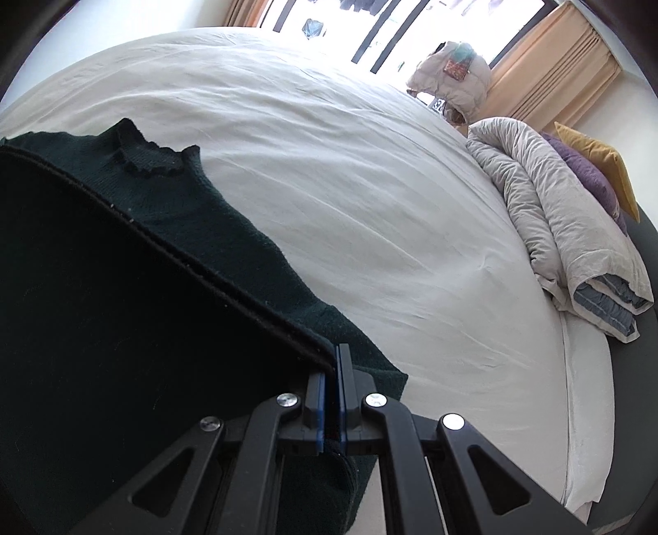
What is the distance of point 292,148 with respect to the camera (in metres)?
0.246

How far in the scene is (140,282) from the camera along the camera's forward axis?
11.1cm

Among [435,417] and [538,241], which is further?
[538,241]

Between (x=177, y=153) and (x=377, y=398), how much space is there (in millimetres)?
232

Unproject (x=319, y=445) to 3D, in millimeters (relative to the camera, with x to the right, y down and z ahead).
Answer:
(-3, 46, 61)

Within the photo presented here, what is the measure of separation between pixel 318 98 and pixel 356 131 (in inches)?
4.50

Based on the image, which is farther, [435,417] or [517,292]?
[517,292]

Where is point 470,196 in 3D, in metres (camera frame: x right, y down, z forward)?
(0.311, -0.190, 0.471)

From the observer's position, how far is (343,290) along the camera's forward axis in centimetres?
19.1

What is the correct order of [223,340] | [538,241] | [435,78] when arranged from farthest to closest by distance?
[435,78] > [538,241] > [223,340]

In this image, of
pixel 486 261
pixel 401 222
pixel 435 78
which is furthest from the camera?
pixel 435 78

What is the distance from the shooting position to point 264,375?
117mm

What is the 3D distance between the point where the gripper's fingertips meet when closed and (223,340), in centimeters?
5.7

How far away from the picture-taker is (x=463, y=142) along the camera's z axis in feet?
3.041

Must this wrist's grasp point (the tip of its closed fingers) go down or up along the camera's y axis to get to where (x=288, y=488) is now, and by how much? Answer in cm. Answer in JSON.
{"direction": "down", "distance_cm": 6.4}

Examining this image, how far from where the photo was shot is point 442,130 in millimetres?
775

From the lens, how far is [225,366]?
4.44 inches

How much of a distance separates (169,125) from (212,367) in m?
0.245

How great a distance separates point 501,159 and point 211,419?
3.695ft

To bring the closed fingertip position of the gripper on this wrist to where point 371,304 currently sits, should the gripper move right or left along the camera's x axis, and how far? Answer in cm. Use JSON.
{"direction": "right", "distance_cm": 3.2}

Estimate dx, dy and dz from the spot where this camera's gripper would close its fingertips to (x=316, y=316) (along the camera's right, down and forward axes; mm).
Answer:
(-10, -15, 32)

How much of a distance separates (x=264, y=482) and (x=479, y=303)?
12.45 inches

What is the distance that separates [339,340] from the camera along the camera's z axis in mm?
158

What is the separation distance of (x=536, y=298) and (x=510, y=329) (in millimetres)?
240

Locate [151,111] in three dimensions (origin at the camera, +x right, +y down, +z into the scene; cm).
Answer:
(-20.5, -19.7, 18.2)

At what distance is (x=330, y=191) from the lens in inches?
9.34
